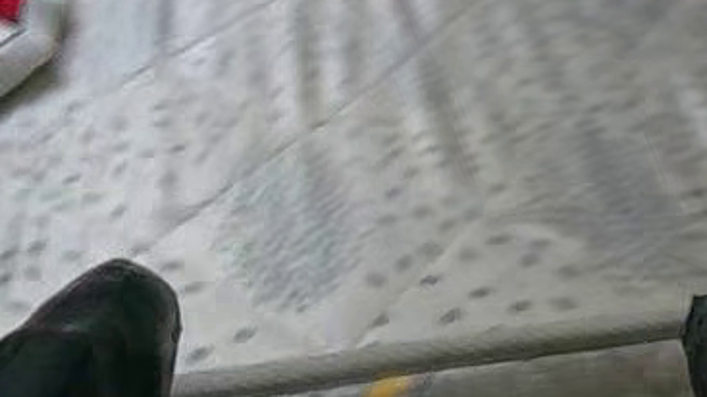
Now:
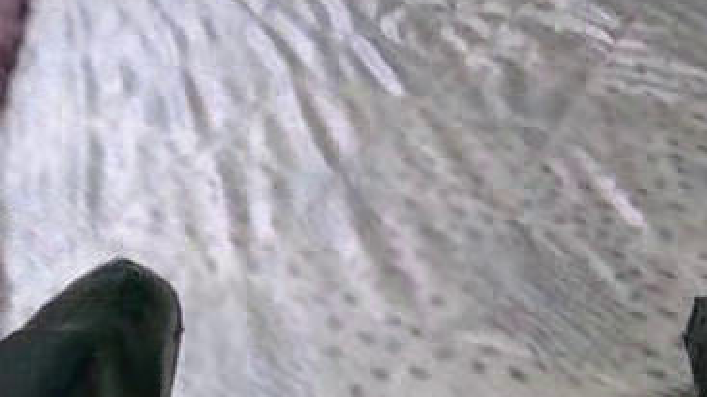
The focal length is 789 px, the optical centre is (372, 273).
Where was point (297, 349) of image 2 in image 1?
[351, 214]
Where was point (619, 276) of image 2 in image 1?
[684, 194]
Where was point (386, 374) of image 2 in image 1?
[436, 252]
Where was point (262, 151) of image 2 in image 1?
[341, 9]
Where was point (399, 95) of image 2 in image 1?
out of view
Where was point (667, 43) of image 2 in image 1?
out of view
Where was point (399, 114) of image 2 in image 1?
out of view
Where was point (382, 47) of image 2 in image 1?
out of view
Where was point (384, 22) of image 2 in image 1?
out of view
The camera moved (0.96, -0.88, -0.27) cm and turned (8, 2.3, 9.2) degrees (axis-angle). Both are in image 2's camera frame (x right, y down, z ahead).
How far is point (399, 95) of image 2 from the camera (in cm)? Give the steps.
Same point in image 1: out of view, so can't triangulate
Estimated depth ≈ 55.7 cm
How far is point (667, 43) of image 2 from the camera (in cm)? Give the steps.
Same point in image 1: out of view, so can't triangulate
Estimated depth ≈ 61.9 cm
